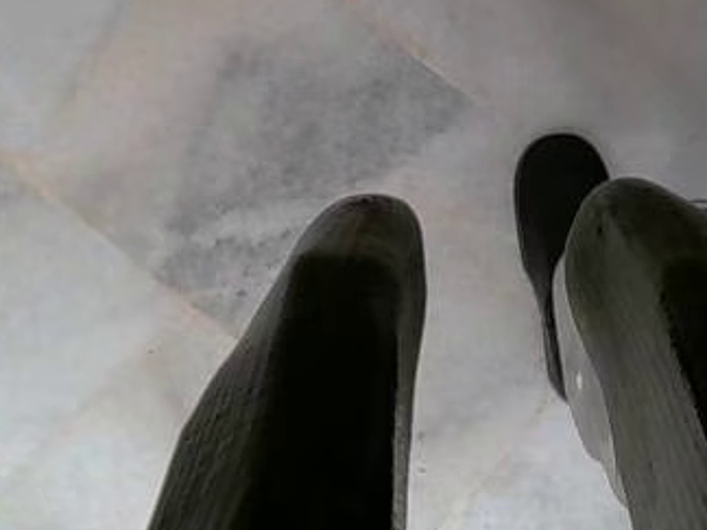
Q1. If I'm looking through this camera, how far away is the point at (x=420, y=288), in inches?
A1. 3.7

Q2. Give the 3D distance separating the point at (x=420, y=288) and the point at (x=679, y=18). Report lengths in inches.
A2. 24.0

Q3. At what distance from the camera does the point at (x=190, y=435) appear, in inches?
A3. 2.7

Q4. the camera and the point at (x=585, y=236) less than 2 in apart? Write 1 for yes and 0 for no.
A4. 0

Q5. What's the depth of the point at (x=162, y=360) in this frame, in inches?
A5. 28.1

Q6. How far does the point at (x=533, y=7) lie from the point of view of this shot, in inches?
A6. 25.1

